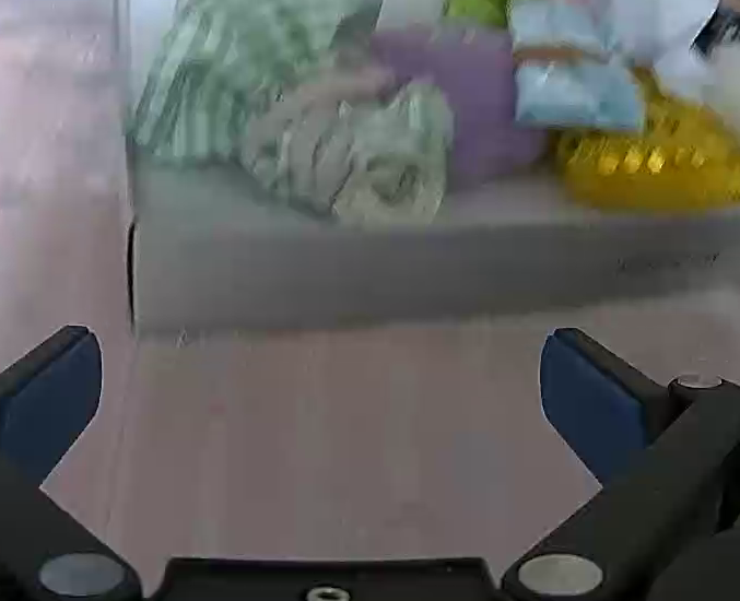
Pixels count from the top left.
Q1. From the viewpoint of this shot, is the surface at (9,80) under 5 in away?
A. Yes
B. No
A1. B. No

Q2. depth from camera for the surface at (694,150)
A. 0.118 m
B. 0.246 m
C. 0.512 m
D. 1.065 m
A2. B. 0.246 m

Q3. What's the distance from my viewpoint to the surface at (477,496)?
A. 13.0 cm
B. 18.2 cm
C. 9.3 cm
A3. B. 18.2 cm

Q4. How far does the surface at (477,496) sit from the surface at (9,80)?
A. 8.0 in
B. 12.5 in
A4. A. 8.0 in

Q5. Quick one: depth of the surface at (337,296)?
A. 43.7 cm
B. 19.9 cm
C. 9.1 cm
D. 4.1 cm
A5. B. 19.9 cm

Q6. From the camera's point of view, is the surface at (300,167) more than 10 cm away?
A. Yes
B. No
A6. A. Yes

